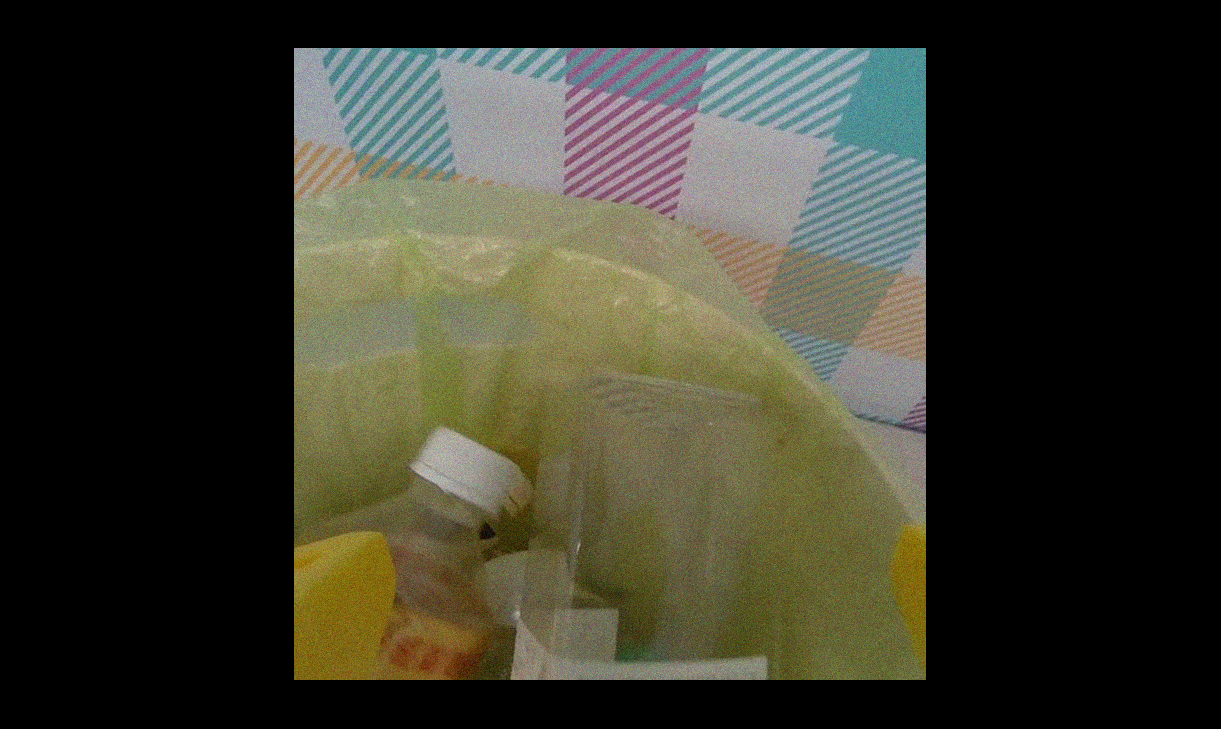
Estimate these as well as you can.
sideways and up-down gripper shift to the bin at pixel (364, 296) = 9 cm to the left, 1 cm up
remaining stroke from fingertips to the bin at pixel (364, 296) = 10 cm
